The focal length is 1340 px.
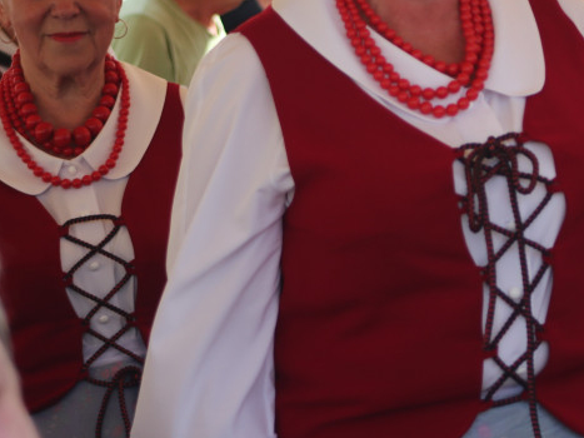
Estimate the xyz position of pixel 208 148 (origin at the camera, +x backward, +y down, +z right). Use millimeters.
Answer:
(-1853, -97, -114)

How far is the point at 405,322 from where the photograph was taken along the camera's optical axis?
179 centimetres

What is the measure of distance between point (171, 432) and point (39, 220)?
61 cm

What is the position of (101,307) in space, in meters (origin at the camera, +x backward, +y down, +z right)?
(-2.33, 0.15, -0.32)

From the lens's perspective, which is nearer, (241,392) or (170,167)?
(241,392)

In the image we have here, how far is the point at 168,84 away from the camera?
8.54 feet

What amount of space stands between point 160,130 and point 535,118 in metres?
0.85

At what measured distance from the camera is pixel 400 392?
1.80 meters

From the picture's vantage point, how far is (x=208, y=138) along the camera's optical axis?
1853mm

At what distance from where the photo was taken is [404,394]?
1.80 metres

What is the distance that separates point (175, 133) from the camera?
8.14ft

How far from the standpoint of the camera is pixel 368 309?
181 cm

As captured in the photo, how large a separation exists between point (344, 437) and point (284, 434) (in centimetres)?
11

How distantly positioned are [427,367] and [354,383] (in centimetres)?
10

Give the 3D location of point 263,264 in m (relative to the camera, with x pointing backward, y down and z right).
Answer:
(-1.87, 0.06, -0.04)

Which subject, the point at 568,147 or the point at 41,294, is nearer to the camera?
the point at 568,147

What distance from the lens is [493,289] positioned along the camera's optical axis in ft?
5.88

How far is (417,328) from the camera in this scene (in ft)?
5.86

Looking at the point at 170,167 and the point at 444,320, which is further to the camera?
the point at 170,167

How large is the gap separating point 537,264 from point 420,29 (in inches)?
15.6

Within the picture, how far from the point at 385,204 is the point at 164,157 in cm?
77
